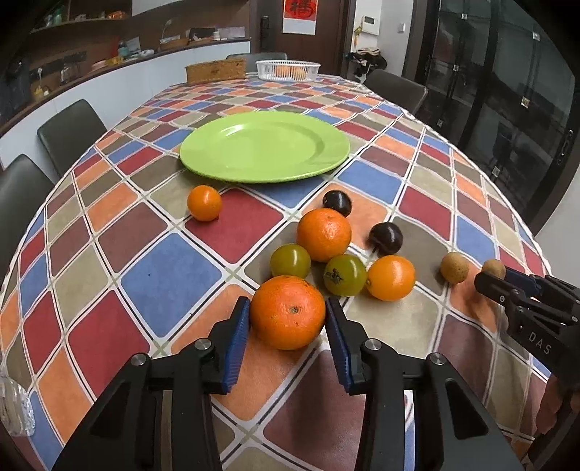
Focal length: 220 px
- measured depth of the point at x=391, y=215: 20.7 centimeters.
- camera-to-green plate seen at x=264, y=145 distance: 27.6 centimeters.
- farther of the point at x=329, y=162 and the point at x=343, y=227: The point at x=329, y=162.
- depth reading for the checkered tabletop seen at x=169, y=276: 15.2 centimeters.
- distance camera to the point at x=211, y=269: 15.8 centimeters.
